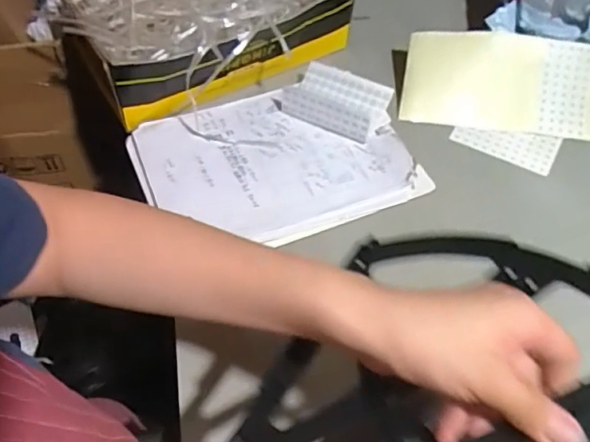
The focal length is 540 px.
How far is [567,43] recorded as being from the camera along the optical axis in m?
0.760

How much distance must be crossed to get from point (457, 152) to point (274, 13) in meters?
0.290

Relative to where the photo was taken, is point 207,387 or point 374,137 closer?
point 207,387

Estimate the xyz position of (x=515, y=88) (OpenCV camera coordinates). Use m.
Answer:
(0.275, -0.165, 0.744)

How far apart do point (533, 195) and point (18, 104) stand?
76.1 cm

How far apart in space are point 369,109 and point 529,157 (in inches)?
8.19

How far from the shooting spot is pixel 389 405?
0.350 metres

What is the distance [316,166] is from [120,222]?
0.359 meters

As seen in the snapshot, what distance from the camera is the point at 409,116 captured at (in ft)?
2.490

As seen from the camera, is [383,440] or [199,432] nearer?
[383,440]

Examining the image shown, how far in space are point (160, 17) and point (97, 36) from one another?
83 mm

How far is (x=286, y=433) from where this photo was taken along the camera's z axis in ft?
1.163

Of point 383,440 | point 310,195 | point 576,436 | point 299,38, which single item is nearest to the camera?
point 576,436

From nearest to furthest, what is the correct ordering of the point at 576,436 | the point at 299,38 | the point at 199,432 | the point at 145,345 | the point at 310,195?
the point at 576,436 → the point at 199,432 → the point at 310,195 → the point at 299,38 → the point at 145,345

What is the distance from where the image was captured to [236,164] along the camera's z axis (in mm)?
682

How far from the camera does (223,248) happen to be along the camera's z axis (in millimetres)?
342

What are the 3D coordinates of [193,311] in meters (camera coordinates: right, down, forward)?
(-0.068, 0.060, 0.349)

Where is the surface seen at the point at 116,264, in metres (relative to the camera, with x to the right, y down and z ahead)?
(-0.119, 0.029, 0.346)

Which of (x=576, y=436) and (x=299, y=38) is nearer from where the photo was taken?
(x=576, y=436)

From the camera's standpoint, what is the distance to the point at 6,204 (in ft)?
1.021

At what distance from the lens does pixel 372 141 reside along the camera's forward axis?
2.324 ft

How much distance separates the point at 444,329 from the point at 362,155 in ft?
1.374

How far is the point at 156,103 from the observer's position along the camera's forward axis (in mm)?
696
